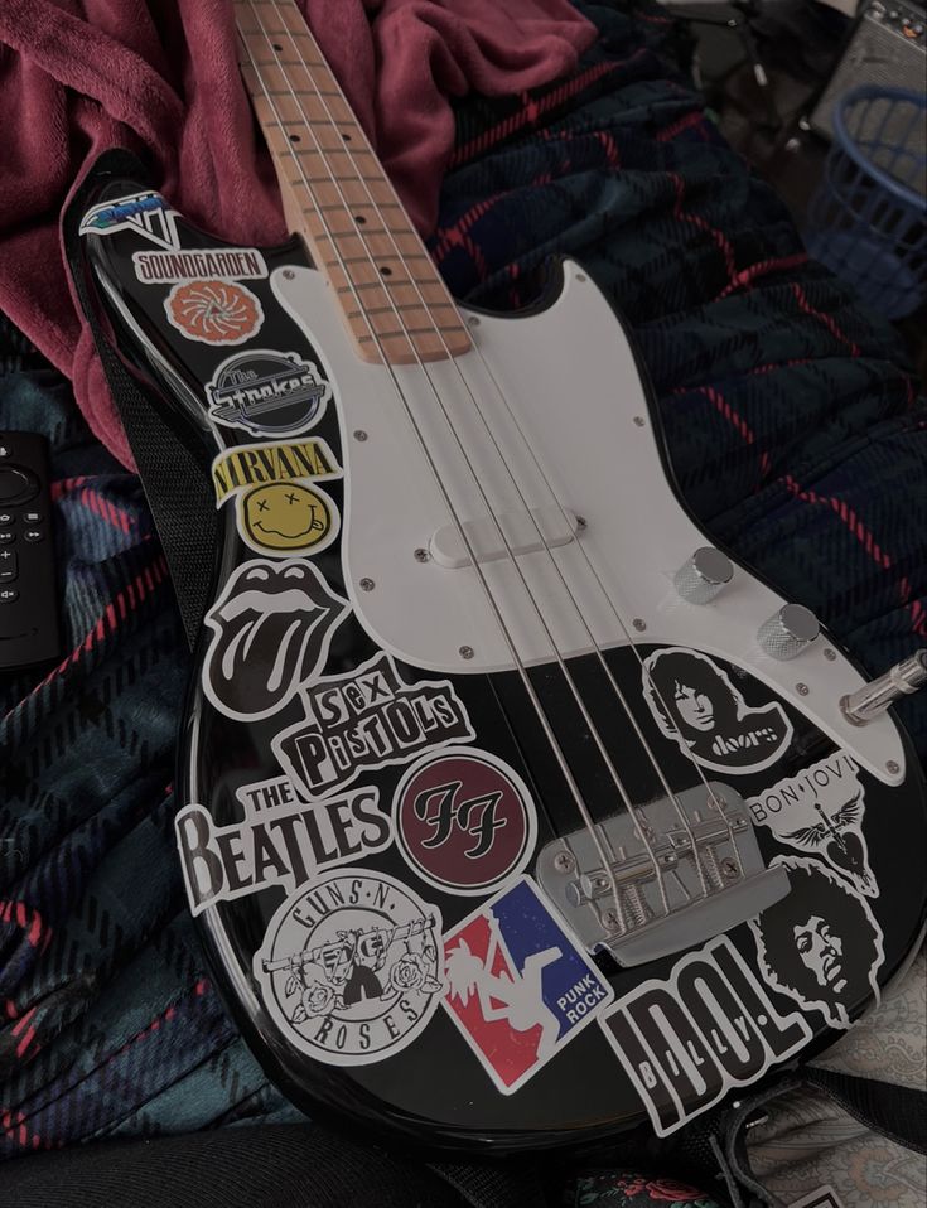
how far is it the sticker near (517, 985) to the white pickguard near (559, 488)
[inches] Number only.
10.1
I'd like the distance from the camera to the sticker near (517, 985). [inches] Number only.
17.3
i need the depth for the surface at (352, 510)
[inches] Number only.
21.5
Is the chrome bridge at a shallower depth than the white pickguard? Answer yes or no.
yes
The guns n' roses sticker near (352, 967) is how far from the camera? [inches] Number only.
17.1
